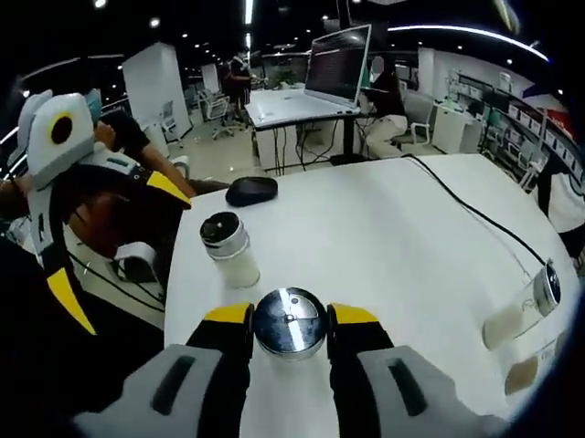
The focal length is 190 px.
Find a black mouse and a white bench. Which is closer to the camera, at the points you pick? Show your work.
Black mouse: at (251, 190), depth ≈ 34.4 cm
White bench: at (394, 247), depth ≈ 24.8 cm
Depths: 24.8 < 34.4
Closer to the camera: white bench
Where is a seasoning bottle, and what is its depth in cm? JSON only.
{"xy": [291, 322], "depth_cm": 9.7}
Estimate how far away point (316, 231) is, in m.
0.285
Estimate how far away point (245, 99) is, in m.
2.809
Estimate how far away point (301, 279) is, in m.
0.227
